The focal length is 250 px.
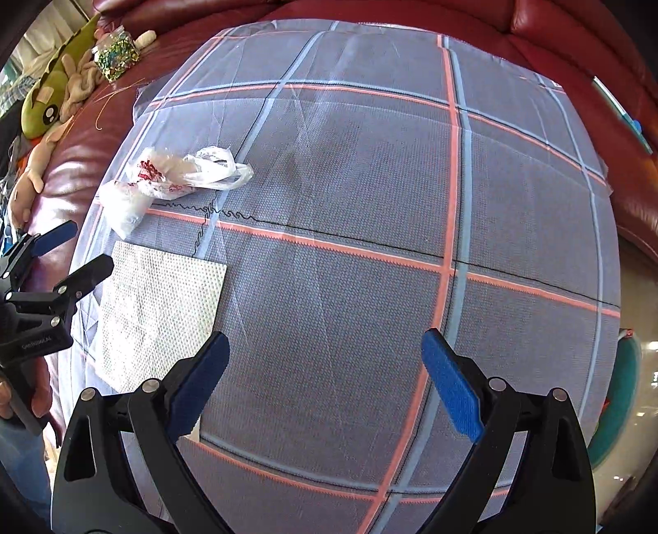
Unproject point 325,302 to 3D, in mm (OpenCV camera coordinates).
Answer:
(0, 22, 149)

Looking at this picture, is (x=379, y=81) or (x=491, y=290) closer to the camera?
(x=491, y=290)

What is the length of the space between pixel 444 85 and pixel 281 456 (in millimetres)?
342

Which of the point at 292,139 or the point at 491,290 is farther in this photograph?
the point at 292,139

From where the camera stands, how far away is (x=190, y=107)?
0.697 feet

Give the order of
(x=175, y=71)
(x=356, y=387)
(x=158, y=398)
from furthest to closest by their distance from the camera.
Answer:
(x=175, y=71) > (x=356, y=387) > (x=158, y=398)

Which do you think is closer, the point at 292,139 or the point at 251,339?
the point at 251,339

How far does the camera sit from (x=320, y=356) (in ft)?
0.47

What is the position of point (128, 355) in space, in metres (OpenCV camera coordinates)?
(-0.165, 0.076, 0.154)

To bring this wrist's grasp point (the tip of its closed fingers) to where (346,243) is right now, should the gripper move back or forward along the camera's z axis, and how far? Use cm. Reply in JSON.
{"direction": "forward", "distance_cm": 2.7}

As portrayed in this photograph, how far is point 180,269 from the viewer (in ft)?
0.54

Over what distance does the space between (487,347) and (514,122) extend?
21.4cm

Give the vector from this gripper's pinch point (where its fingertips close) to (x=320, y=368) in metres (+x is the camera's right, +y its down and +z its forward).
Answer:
(-0.004, 0.025, 0.011)

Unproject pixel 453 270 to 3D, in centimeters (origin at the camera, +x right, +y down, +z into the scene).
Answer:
(8.0, 0.3, 14.5)

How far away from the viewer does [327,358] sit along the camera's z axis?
0.14 metres

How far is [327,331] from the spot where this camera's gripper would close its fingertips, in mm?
16

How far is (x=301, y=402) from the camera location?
0.447 feet

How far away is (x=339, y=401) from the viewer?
0.13 meters

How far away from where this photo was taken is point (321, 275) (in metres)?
0.15

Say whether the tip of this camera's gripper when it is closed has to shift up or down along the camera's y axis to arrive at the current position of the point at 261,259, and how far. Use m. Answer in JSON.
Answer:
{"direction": "up", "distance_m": 0.040}

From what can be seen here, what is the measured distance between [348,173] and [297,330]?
0.11 metres

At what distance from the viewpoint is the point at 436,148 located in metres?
0.17

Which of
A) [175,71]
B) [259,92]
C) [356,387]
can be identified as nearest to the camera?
[356,387]

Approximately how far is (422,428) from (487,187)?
0.17 m

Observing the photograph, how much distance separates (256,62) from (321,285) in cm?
27.4

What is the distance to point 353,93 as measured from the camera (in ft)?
0.62

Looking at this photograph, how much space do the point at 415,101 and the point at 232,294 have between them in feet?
0.71
